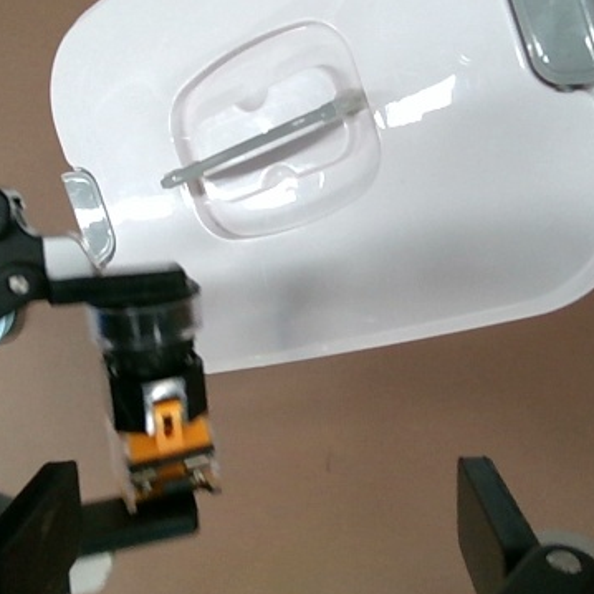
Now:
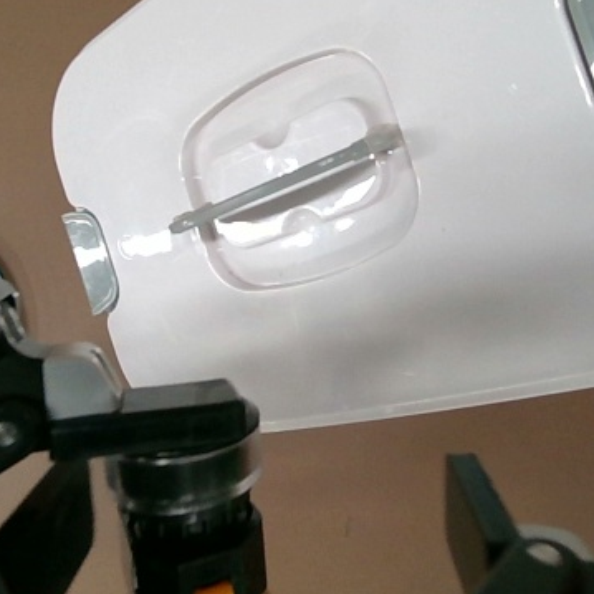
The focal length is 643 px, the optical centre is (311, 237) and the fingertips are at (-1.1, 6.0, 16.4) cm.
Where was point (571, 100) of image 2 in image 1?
[509, 67]
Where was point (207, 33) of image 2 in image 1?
[193, 5]
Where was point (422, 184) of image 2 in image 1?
[384, 142]
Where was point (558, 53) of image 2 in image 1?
[498, 26]
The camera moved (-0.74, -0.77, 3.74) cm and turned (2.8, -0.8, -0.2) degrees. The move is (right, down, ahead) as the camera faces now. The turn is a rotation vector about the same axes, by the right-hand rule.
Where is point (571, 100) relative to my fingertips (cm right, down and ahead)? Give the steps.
In image 1: (509, 67)
Lens distortion: small
Corrected for the turn = (509, 67) rotated by (-2.8, 0.8, 0.2) degrees = (517, 100)
Disparity in x = 517 - 571 = -54 px
Pixels from centre = 517 - 311 = 206 px
Depth = (focal length × move right - pixels from centre × move ahead) / disparity = (643 × (-0.74) - 206 × 3.74) / (-54) = (-475.82 - 770.44) / (-54) = -1246.26 / (-54) = 23.1 cm
Right of the camera = (x - centre x) × depth / focal length = (571 - 311) × 23.1 / 643 = 9.3 cm
Down from the camera = (y - centre y) × depth / focal length = (100 - 237) × 23.1 / 643 = -4.9 cm
From the fingertips = (right, down, depth) - fingertips = (9.3, -4.9, 23.1) - (-1.1, 6.0, 16.4) = (10.4, -10.9, 6.7) cm
Between the fingers? no
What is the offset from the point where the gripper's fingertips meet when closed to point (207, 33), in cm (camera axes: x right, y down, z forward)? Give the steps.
In image 1: (193, 5)
Lens distortion: small
Corrected for the turn = (193, 5) rotated by (-2.8, 0.8, 0.2) degrees = (205, 40)
Disparity in y = 40 - 33 = 7 px, too small to triangulate
Depth ≈ 31.5 cm
Right of the camera = (x - centre x) × depth / focal length = (207 - 311) × 31.5 / 643 = -5.1 cm
Down from the camera = (y - centre y) × depth / focal length = (33 - 237) × 31.5 / 643 = -10.0 cm
From the fingertips = (right, down, depth) - fingertips = (-5.1, -10.0, 31.5) - (-1.1, 6.0, 16.4) = (-4.0, -16.0, 15.1) cm
Between the fingers? no
